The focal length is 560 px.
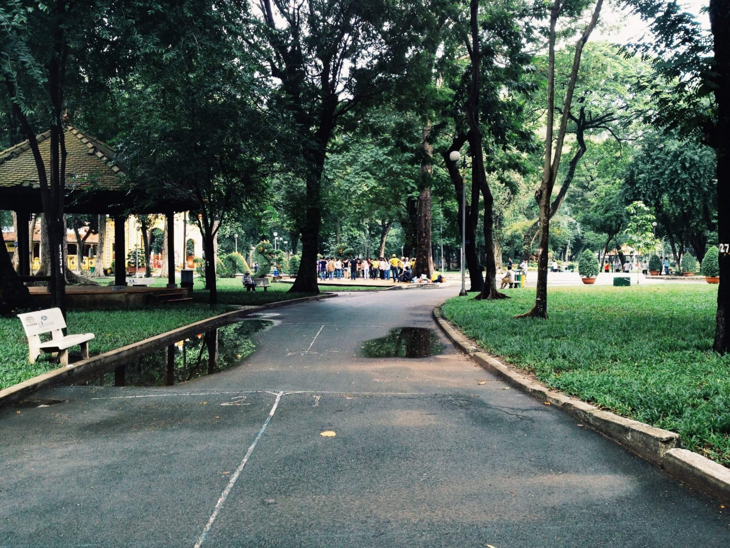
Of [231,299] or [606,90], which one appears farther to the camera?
[606,90]

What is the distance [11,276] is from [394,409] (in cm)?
1321

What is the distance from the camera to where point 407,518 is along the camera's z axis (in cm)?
353

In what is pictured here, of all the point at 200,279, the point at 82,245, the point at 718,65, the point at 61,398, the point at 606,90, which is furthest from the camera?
the point at 82,245

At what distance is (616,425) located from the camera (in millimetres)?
5145

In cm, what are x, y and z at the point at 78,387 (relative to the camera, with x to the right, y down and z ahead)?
(-371, 148, 732)

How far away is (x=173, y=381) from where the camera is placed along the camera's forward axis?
7.73 m

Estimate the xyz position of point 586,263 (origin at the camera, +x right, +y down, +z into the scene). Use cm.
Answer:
(1320, -60, 3359)

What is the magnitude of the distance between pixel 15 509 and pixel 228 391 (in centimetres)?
342

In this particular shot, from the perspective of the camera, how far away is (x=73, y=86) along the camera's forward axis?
1359 centimetres

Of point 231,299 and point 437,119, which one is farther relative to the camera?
point 437,119

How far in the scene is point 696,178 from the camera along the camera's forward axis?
36656 mm

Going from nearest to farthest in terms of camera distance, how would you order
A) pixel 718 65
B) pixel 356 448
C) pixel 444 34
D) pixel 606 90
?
pixel 356 448, pixel 718 65, pixel 444 34, pixel 606 90

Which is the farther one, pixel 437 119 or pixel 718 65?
pixel 437 119

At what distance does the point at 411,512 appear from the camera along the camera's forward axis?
361 cm

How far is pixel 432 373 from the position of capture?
8234mm

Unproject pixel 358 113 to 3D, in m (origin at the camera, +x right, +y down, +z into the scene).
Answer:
(-0.30, -7.02, 24.73)

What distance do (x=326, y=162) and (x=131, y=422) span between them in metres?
28.6

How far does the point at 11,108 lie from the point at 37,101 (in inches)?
154

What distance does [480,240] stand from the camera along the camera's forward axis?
67500mm

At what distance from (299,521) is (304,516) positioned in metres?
0.07

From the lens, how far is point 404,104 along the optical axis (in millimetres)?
23188

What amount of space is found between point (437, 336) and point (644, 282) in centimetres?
2546
